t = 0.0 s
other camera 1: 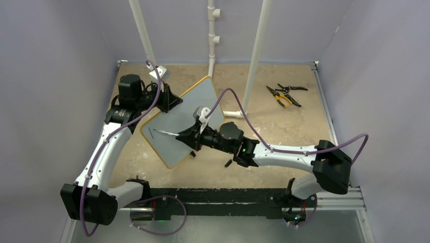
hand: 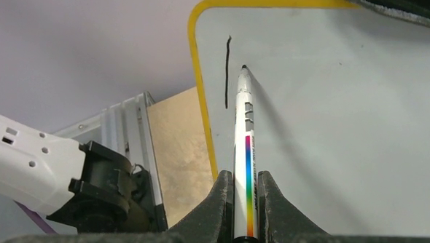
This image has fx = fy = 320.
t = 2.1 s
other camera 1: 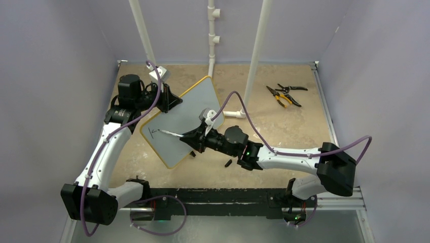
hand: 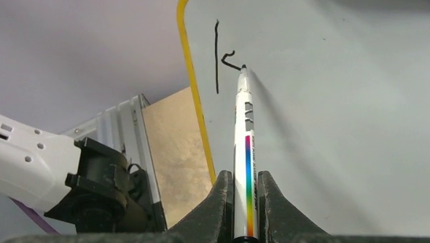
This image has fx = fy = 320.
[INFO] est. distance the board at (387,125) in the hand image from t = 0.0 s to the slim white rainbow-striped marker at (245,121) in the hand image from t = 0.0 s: 8.5 centimeters
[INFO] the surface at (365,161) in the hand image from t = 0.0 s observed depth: 19.5 centimeters
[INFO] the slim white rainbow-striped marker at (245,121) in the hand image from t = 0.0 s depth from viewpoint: 17.0 centimeters
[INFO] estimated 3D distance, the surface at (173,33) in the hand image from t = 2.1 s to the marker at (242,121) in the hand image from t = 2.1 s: 45.6 centimeters
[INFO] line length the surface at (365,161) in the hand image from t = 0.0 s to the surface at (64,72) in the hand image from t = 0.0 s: 54.0 centimeters
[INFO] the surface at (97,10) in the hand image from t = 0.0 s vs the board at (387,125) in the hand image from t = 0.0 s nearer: the board at (387,125) in the hand image from t = 0.0 s
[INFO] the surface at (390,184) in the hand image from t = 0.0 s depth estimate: 19.1 centimeters
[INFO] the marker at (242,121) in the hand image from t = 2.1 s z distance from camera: 17.2 centimeters
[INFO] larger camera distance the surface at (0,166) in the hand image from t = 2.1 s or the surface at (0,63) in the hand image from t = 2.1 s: the surface at (0,63) in the hand image from t = 2.1 s
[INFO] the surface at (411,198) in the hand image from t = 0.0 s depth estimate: 18.6 centimeters
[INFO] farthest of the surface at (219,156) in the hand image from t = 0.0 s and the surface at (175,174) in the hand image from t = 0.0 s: the surface at (175,174) in the hand image from t = 0.0 s
